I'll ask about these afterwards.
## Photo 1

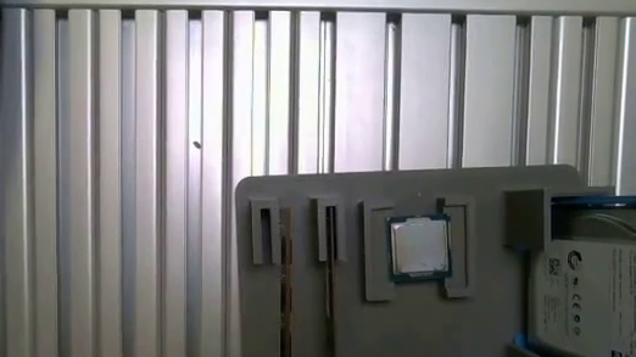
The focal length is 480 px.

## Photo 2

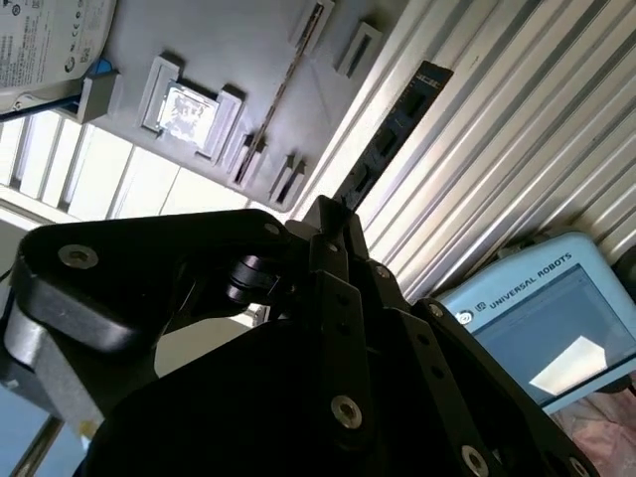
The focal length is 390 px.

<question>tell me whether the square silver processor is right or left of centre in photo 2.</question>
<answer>Left</answer>
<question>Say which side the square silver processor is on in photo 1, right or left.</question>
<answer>Right</answer>
